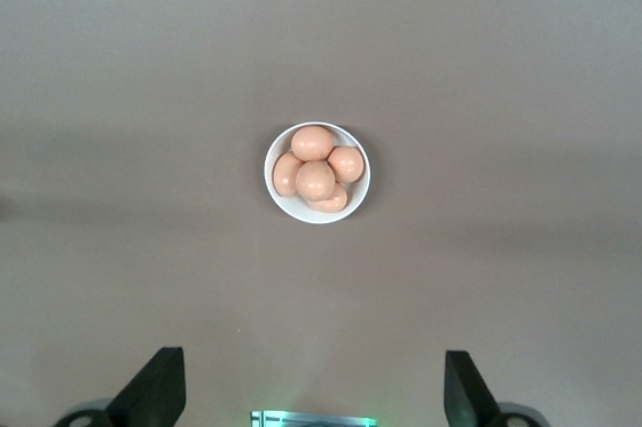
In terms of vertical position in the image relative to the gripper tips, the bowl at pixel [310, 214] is further up.
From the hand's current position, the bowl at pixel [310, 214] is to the left.
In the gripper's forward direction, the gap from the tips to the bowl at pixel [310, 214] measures 36.8 centimetres.
